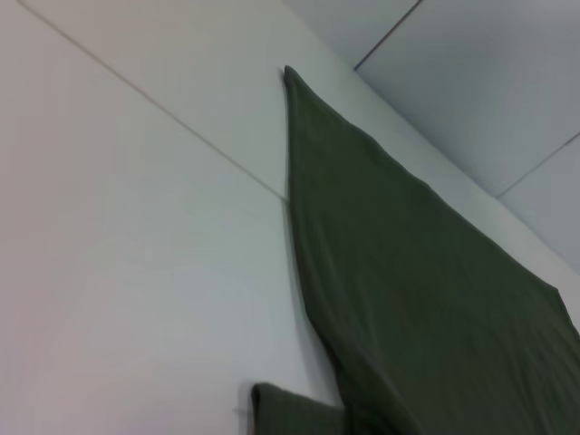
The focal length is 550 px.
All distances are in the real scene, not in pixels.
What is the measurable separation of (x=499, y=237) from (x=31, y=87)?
71.0cm

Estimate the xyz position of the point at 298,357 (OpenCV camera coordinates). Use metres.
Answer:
(0.007, 0.068, 0.277)

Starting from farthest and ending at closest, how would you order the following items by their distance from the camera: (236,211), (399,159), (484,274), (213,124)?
(399,159) > (484,274) > (213,124) > (236,211)

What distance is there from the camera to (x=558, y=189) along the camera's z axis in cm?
102.6

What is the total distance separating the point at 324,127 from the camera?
1.827 ft

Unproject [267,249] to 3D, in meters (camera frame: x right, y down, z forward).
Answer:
(-0.010, 0.017, 0.328)

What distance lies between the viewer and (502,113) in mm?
946

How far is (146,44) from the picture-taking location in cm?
40.3

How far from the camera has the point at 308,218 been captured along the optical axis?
0.391m

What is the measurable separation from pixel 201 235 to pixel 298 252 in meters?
0.082

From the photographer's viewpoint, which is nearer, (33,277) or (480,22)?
(33,277)

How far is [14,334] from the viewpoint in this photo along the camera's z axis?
17.8 cm

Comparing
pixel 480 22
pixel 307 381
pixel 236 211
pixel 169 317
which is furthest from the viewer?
pixel 480 22

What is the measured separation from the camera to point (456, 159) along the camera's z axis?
98.6 cm

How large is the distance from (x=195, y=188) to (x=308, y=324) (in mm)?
101

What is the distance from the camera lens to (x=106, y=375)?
0.191 m

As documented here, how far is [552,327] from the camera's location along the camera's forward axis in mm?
648

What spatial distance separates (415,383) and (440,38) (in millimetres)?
690

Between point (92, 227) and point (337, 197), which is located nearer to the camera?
point (92, 227)

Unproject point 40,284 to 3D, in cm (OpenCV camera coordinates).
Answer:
(-8.6, 2.2, 19.8)

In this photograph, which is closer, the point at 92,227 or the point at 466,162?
the point at 92,227

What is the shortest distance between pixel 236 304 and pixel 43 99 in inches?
5.43
